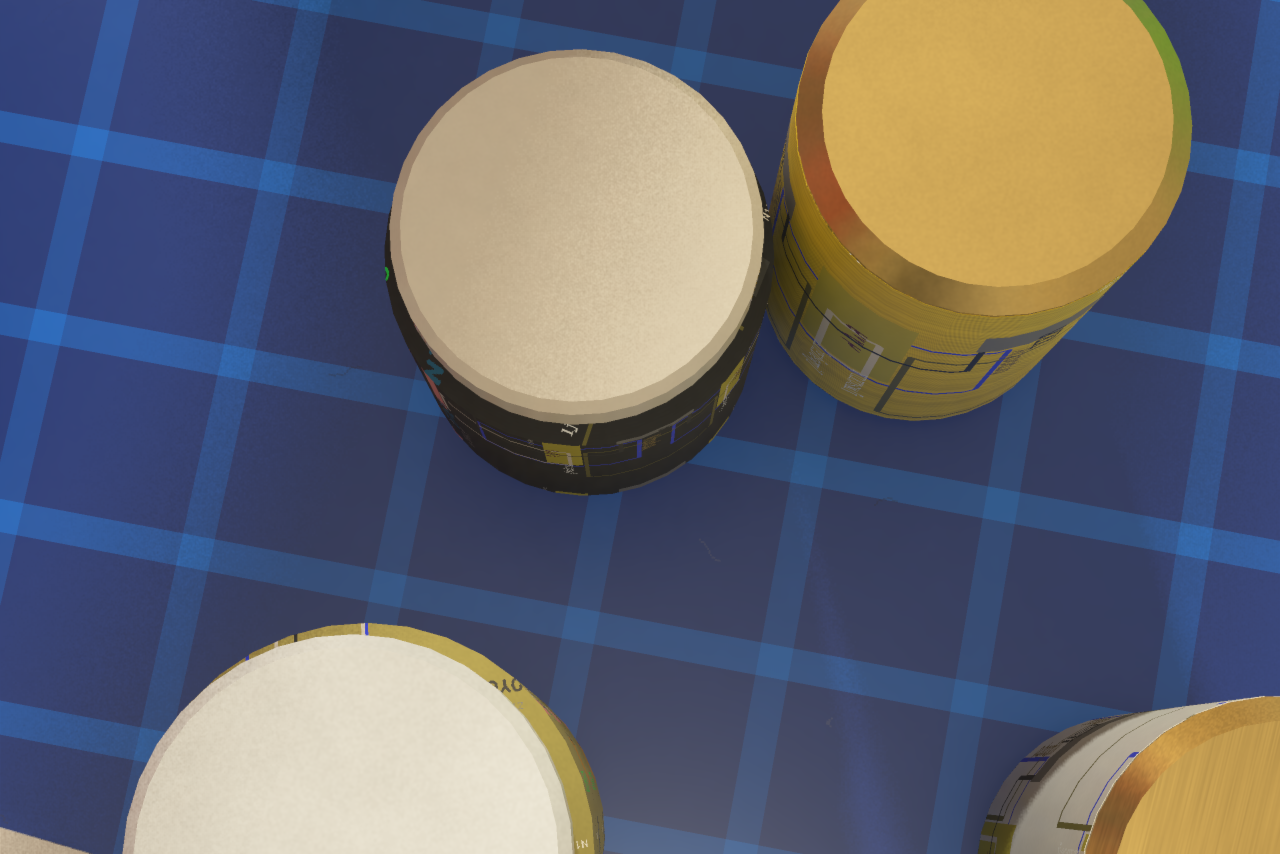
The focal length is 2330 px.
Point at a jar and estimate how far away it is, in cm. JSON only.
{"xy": [580, 269], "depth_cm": 40.2}
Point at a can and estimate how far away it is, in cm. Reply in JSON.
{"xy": [967, 190], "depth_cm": 38.2}
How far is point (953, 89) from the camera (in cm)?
38.4
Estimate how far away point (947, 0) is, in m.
0.387
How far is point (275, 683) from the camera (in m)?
0.341
